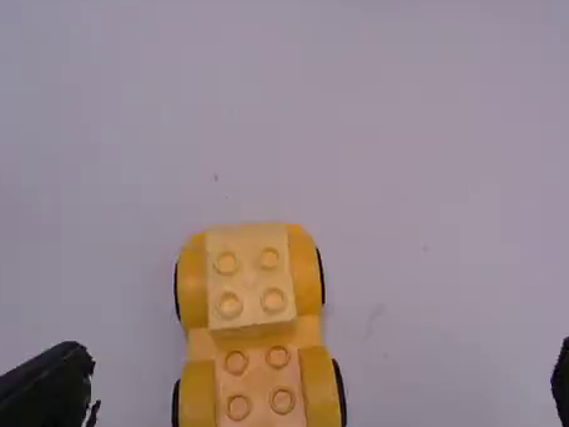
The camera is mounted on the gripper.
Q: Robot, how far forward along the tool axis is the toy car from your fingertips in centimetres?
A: 5.4 centimetres
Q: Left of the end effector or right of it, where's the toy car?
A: Left
